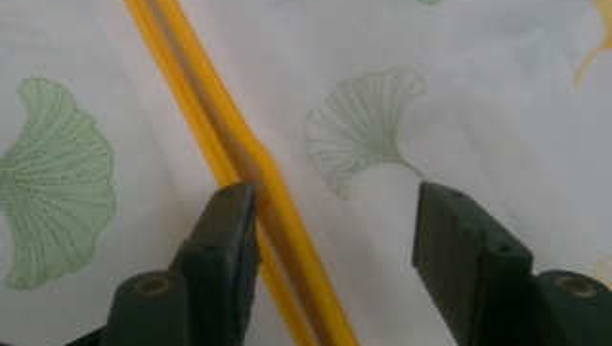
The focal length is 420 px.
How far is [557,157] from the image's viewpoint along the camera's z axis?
168 mm

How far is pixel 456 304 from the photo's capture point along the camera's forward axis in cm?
8.0

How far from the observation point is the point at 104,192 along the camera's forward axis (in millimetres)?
117

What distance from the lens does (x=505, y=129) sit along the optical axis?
16.3 cm

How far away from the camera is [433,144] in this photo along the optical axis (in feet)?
0.500

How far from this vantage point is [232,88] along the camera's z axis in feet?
0.440

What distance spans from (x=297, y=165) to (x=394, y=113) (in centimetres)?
4.2

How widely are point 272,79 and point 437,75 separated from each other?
0.210 feet

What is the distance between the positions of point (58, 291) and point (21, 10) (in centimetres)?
8.2

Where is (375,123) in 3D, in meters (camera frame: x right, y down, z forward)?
(0.024, -0.017, 0.147)

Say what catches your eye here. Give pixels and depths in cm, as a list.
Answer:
- zipper (209, 119): 13.0 cm

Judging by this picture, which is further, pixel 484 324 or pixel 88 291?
pixel 88 291

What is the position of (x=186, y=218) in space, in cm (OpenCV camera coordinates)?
(-3.5, 1.4, 12.2)

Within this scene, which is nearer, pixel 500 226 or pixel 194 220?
pixel 500 226

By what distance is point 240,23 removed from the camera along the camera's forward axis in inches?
5.49

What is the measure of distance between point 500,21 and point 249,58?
10.7 cm

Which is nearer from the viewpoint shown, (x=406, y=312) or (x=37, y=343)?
(x=37, y=343)

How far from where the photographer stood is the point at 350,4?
0.154 m
